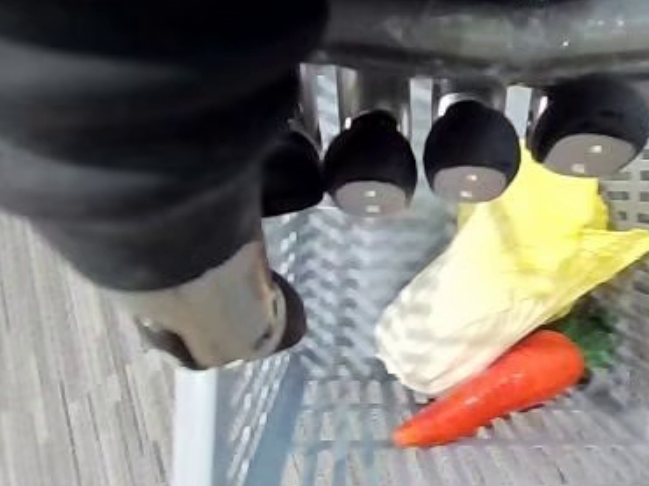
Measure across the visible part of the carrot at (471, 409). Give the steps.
Real size ≈ 10.9 cm
Edges: (412, 447), (574, 345)
Size in the image = sqrt((574 - 412)^2 + (447 - 345)^2) = 191 px
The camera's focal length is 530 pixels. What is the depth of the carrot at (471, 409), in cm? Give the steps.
Depth = focal length * real size / size in the image = 530 * 10.9 / 191 = 30.2 cm
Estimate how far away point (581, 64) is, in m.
0.08
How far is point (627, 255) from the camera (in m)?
0.29
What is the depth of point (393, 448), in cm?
27.0
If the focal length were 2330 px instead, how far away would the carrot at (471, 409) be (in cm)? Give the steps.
Depth = focal length * real size / size in the image = 2330 * 10.9 / 191 = 133.0 cm
